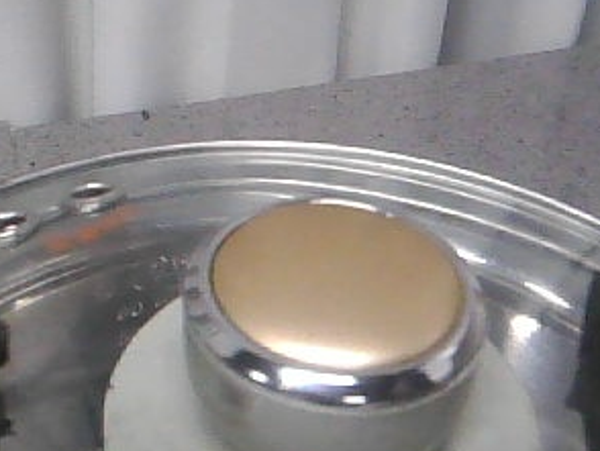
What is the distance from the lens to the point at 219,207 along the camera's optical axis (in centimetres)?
26.6

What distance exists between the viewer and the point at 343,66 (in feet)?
2.092

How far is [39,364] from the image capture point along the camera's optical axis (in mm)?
237

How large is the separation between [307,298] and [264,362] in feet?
0.043

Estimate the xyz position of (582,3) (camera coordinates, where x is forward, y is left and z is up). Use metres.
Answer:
(0.667, -0.190, 0.149)

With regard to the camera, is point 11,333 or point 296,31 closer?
point 11,333

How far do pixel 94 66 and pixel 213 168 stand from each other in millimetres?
309

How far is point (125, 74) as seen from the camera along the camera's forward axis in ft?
1.837

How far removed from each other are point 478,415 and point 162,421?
0.046 m

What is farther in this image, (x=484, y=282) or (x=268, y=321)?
(x=484, y=282)

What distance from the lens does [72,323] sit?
0.242 meters

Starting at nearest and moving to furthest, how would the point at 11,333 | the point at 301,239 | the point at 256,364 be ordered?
the point at 256,364 < the point at 301,239 < the point at 11,333

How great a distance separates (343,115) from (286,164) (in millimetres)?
313

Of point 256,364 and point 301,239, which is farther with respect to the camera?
point 301,239

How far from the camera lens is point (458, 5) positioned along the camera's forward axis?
666 millimetres

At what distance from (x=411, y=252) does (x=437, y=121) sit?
448 millimetres

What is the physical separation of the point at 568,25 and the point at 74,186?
497 millimetres

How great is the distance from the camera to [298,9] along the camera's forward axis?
1.887ft

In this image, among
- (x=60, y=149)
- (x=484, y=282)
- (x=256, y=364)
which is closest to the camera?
(x=256, y=364)

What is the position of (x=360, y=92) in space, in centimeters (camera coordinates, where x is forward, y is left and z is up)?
(60.7, -3.7, 8.1)

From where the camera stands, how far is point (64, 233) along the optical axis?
25.3 cm

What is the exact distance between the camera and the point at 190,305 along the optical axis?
13.9cm

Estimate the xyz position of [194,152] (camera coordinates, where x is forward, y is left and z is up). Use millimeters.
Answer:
(275, 29, 20)
